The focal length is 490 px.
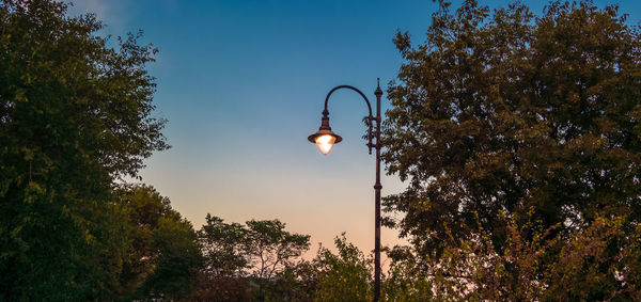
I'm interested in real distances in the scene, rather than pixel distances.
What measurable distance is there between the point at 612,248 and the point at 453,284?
9254 mm

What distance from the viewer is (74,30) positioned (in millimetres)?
20438

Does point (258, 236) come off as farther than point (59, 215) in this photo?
Yes

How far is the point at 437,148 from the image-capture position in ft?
69.9

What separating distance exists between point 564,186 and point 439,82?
699cm

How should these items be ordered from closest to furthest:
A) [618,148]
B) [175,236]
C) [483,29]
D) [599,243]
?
[599,243], [618,148], [483,29], [175,236]

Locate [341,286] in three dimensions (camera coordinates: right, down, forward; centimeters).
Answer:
(55, 361, 1298)

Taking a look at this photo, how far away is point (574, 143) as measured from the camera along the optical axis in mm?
18734

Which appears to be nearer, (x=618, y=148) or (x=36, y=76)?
(x=36, y=76)

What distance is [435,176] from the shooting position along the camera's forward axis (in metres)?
21.7

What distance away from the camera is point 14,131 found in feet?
52.4

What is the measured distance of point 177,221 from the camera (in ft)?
185

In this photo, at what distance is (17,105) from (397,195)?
16.0 m

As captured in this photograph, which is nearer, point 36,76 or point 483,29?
point 36,76

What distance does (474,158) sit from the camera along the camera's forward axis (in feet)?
70.0

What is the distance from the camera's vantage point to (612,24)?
21141mm

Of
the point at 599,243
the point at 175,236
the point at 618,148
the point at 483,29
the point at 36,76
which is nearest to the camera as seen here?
the point at 599,243

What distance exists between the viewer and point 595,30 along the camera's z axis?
69.7 feet

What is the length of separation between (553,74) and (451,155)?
18.5ft

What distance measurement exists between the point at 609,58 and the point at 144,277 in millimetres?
43726

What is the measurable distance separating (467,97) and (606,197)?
694 centimetres

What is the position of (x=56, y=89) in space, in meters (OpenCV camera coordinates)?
(-8.76, -2.05, 16.17)

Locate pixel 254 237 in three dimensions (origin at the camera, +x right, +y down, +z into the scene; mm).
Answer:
(-6186, 8148, 45938)
